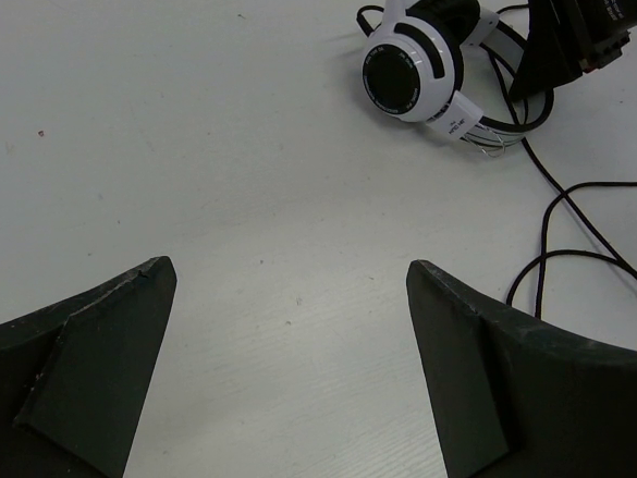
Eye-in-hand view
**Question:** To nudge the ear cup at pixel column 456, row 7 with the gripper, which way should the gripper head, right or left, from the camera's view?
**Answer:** Right.

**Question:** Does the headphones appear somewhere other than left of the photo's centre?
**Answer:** Yes.

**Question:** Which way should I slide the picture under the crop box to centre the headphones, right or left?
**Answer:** Left.

